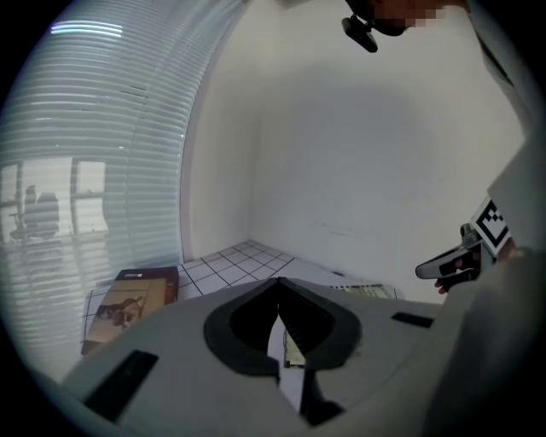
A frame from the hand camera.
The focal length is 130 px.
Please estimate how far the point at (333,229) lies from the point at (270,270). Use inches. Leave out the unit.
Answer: 9.4
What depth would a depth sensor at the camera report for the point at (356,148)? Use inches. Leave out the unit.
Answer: 12.9
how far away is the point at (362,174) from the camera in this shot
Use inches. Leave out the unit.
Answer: 12.9
